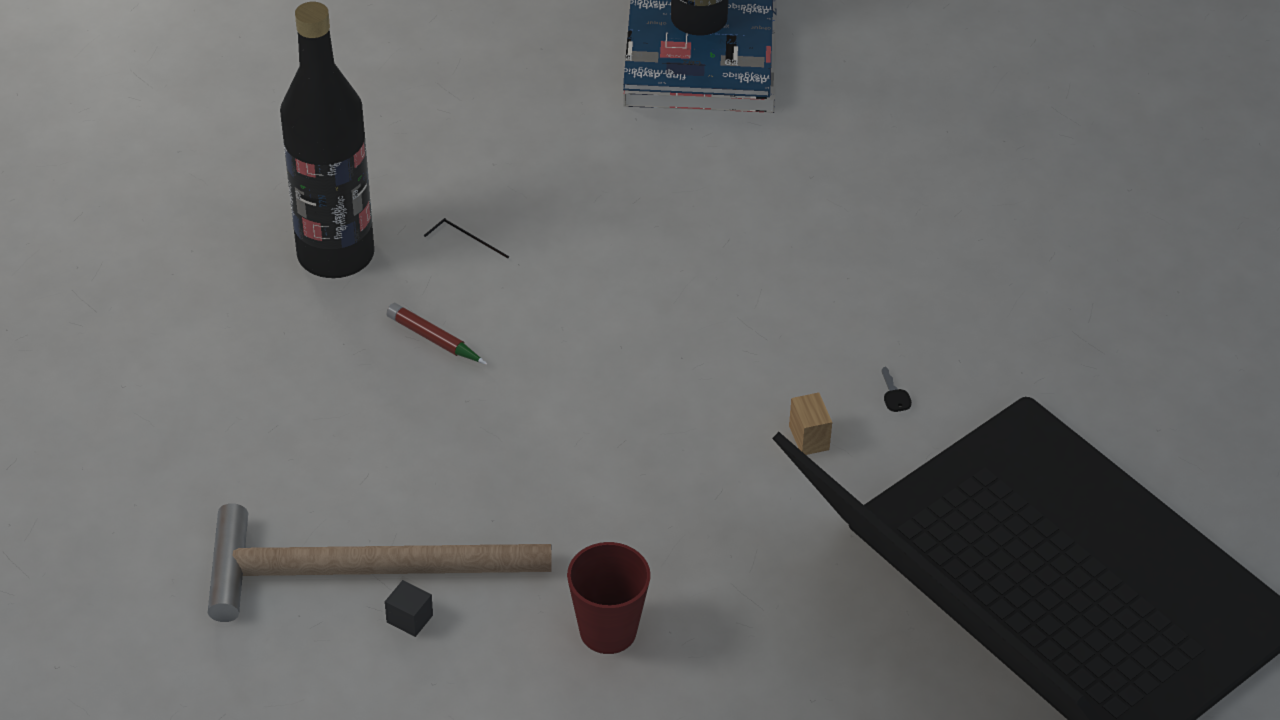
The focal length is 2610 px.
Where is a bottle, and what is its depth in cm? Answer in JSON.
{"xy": [326, 156], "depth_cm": 240.7}
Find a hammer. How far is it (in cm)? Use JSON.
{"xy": [347, 560], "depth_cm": 226.4}
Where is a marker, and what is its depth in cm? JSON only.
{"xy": [431, 332], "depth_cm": 246.0}
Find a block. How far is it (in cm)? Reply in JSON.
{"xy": [409, 608], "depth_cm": 222.1}
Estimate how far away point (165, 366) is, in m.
2.444
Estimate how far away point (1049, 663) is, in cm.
221.5
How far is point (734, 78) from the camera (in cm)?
268.9
